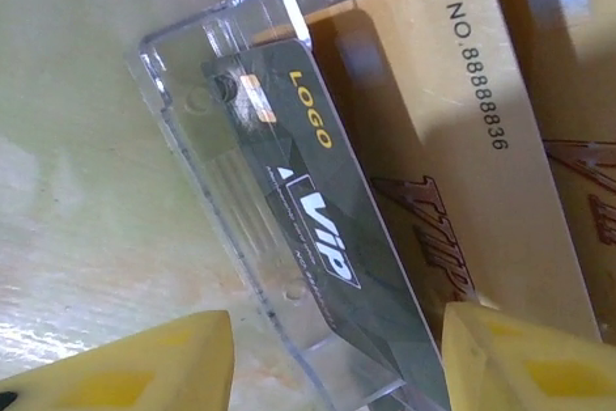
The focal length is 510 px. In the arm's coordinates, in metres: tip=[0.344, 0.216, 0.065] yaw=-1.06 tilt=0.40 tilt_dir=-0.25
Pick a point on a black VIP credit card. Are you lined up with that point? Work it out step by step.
Black VIP credit card: pixel (322, 241)
Spot straight below the gripper: (293, 253)
Offset right in the picture ≈ 0.004 m
Offset up in the picture ≈ 0.008 m
Picture right, in the arm's axes = (cos(yaw), sin(yaw)) = (cos(-1.06), sin(-1.06)) = (0.489, -0.872)
Picture up, in the arm's axes = (-sin(yaw), cos(yaw)) = (0.872, 0.489)
Move = offset right * picture right + offset up * picture up = 0.004 * (0.489, -0.872) + 0.008 * (0.872, 0.489) = (0.009, 0.000) m
New position = tip + move = (0.344, 0.216) + (0.009, 0.000) = (0.353, 0.216) m
Distance to move = sqrt(0.009^2 + 0.000^2) = 0.009 m
Lined up (within 0.02 m)? 0.009 < 0.02, so yes
